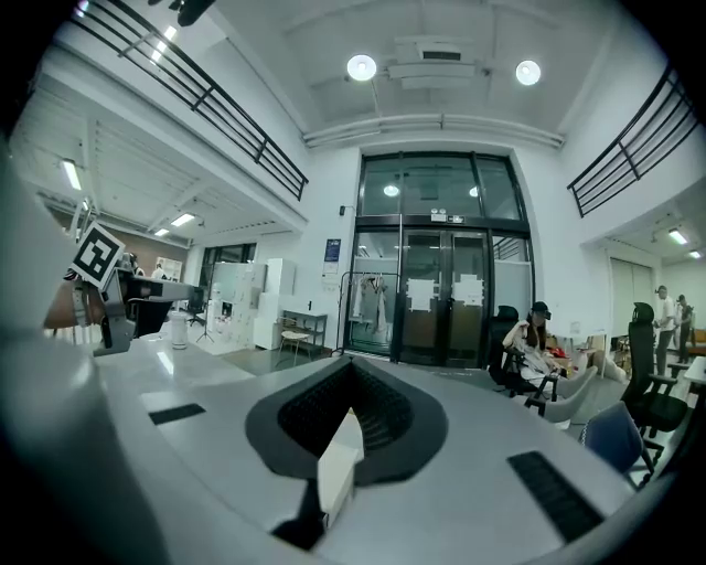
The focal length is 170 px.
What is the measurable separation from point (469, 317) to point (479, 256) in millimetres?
1039

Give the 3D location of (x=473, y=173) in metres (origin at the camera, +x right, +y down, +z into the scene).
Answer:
(2.440, -2.141, 2.650)

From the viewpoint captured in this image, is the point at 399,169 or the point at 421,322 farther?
the point at 399,169

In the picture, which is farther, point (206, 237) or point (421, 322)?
point (206, 237)

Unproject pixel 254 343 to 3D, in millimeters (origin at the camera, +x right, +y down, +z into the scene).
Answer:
(-1810, 1181, 2679)

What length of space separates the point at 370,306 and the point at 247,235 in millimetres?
3376

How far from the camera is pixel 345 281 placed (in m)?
2.890

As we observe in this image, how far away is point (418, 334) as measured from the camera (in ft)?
8.601

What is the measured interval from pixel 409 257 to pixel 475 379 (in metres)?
2.174

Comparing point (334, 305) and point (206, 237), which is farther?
point (206, 237)

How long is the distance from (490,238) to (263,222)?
4.551m

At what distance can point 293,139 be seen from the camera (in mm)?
2897

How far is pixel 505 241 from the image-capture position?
2347 mm

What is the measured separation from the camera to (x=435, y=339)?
99.39 inches

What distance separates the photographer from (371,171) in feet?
10.893

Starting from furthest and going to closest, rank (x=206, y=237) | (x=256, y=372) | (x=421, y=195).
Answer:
1. (x=206, y=237)
2. (x=421, y=195)
3. (x=256, y=372)

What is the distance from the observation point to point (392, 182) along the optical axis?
313.3cm

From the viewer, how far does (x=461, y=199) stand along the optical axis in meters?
2.694

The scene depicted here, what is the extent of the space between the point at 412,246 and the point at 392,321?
1346 mm

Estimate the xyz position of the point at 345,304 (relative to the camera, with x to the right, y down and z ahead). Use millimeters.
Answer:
(-141, 442, 2915)

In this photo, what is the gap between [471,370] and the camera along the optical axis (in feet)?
7.175

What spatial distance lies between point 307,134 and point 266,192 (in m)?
2.253

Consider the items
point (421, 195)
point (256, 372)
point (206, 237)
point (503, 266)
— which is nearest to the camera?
point (256, 372)
